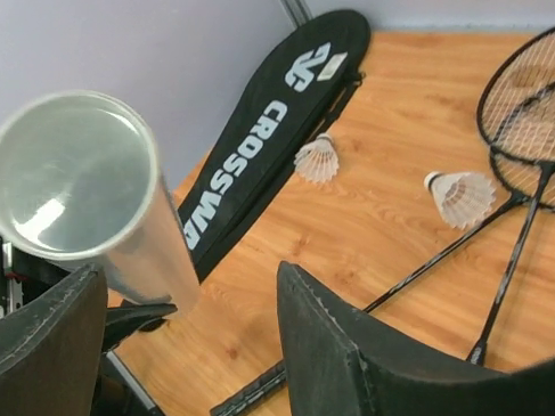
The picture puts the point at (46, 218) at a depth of 0.173 m.
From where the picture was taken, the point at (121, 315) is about 0.354 m away.
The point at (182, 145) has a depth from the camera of 0.944 m.
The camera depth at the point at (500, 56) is 0.733 m.
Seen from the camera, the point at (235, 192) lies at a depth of 0.795 m.
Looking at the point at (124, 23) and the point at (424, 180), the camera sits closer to the point at (424, 180).
